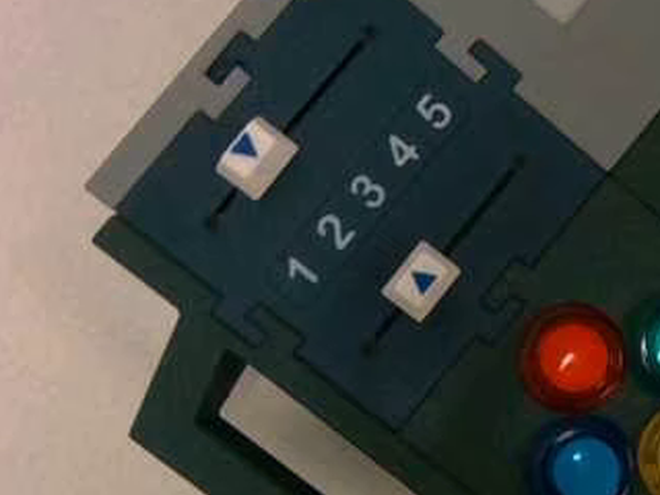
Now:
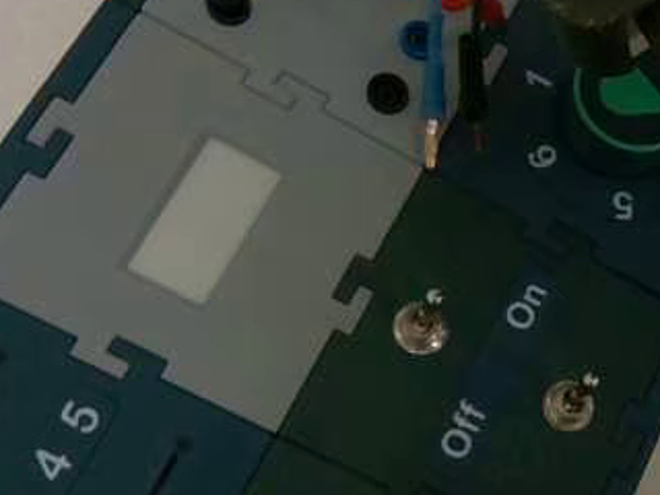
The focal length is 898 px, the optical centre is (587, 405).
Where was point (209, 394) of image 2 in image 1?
[555, 118]
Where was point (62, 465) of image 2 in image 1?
[411, 154]
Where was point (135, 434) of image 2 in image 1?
[479, 140]
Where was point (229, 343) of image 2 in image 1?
[583, 71]
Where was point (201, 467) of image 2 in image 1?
[534, 188]
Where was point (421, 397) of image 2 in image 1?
out of view
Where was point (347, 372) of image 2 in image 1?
out of view
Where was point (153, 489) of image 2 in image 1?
[488, 199]
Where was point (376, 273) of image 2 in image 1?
out of view
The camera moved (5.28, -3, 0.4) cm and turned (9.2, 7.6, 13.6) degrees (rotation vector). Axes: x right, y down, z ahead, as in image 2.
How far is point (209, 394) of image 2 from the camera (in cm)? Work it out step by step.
Same point in image 1: (555, 118)
Lens distortion: small
Corrected for the turn = (555, 118) rotated by (-9.2, -7.6, -13.6) degrees = (390, 295)
Shift in x = 390 − 209 = 181 px
Pixels from centre = 390 − 587 = -197 px
Depth = (focal length × move right − pixels from centre × move ahead) ÷ shift = (898 × 5.28 − (-197) × 0.4) ÷ 181 = (4741.44 − (-78.8)) ÷ 181 = 4820.24 ÷ 181 = 26.6 cm
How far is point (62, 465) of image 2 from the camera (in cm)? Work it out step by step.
Same point in image 1: (411, 154)
Lens distortion: small
Corrected for the turn = (411, 154) rotated by (-9.2, -7.6, -13.6) degrees = (252, 359)
Shift in x = 252 − 62 = 190 px
Pixels from centre = 252 − 587 = -335 px
Depth = (focal length × move right − pixels from centre × move ahead) ÷ shift = (898 × 5.28 − (-335) × 0.4) ÷ 190 = (4741.44 − (-134)) ÷ 190 = 4875.44 ÷ 190 = 25.7 cm
